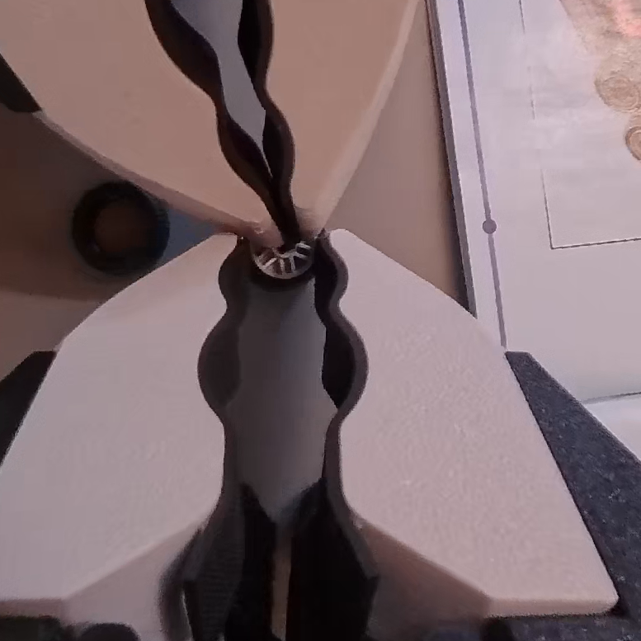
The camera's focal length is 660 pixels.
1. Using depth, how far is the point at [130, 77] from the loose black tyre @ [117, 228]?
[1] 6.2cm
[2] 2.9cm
1
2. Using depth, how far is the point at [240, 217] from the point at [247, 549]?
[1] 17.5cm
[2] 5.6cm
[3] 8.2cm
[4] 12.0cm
3
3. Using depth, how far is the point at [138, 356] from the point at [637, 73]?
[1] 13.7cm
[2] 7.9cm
1
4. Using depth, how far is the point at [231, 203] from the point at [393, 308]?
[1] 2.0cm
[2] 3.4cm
2
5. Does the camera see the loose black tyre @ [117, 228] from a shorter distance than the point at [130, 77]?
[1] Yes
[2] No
2
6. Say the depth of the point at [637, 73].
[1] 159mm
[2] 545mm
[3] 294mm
1
